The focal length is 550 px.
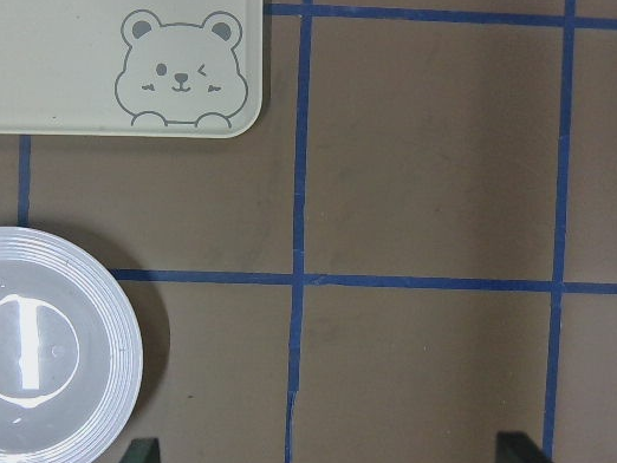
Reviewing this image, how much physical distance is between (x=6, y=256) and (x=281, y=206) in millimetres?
238

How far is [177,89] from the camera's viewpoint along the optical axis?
0.481 m

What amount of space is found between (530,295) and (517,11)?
0.258 m

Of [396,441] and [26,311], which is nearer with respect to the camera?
[26,311]

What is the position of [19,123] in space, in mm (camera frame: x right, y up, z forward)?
(-253, 95, 472)

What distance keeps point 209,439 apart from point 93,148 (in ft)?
0.926

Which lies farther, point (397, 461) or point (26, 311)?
point (397, 461)

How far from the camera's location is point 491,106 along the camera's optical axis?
503 millimetres

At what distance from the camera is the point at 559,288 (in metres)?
0.510

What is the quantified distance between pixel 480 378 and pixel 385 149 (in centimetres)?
22.8

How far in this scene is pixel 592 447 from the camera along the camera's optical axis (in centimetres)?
51.4

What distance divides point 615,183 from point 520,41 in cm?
15.6

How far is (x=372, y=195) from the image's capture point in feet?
1.630

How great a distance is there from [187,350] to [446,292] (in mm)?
241

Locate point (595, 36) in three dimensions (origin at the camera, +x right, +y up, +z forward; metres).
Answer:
(0.260, 0.177, 0.508)

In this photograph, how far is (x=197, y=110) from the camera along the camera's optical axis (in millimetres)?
482

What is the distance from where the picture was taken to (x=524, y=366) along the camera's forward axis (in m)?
0.509

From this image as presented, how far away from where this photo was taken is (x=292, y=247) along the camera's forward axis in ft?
1.616

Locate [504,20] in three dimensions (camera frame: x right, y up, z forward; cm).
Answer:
(17.5, 19.0, 50.2)

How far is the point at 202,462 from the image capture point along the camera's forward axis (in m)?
0.490
